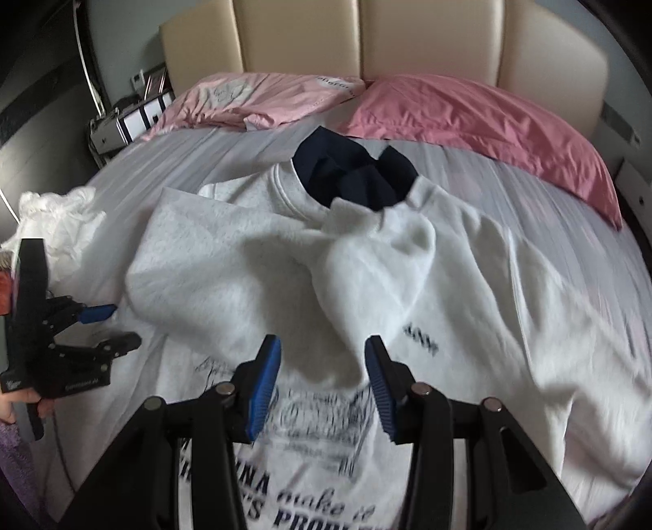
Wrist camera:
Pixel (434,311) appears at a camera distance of 8.1 inches.
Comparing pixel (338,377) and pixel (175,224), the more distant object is pixel (175,224).
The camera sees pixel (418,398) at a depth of 2.8 inches.
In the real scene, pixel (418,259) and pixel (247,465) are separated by 8.6 inches, point to point.
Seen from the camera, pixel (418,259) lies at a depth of 7.9 inches.
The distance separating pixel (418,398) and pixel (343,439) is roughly 4.4 inches.
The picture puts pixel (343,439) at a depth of 5.8 inches.
